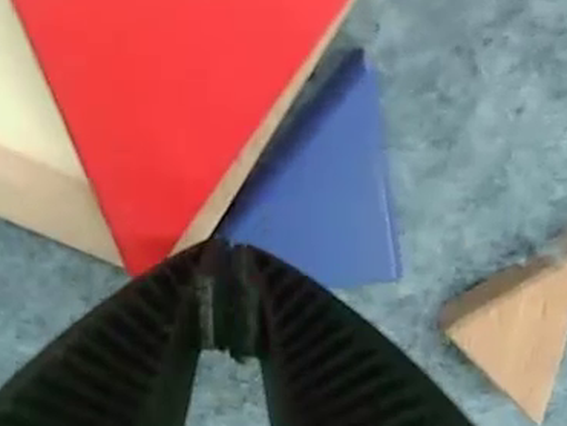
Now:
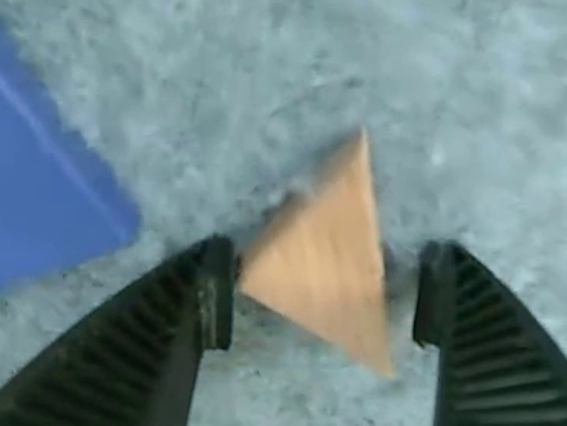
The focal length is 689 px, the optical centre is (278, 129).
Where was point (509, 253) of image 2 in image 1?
out of view
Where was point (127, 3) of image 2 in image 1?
[480, 97]
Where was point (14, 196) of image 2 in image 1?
[328, 223]
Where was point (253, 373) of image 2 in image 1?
hidden
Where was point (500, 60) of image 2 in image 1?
out of view
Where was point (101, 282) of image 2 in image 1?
hidden
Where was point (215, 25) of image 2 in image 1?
[534, 127]
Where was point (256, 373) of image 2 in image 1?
hidden
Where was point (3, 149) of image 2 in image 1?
[345, 185]
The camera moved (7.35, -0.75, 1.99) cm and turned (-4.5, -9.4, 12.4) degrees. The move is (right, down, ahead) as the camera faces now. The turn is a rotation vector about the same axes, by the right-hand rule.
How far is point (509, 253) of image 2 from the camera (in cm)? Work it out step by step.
Same point in image 1: out of view, so can't triangulate
Estimated depth ~ 11.8 cm
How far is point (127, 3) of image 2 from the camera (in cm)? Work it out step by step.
Same point in image 1: (480, 97)
Lens distortion: small
With the camera's turn undone = (480, 97) rotated by (4.5, 9.4, -12.4) degrees = (593, -20)
Shift in x = 593 - 127 = 466 px
Pixels from centre = 593 - 278 = 315 px
Depth = (focal length * move right - pixels from centre * move ahead) / shift = (689 * 7.35 - 315 * 1.99) / 466 = (5064.15 - 626.85) / 466 = 4437.3 / 466 = 9.5 cm
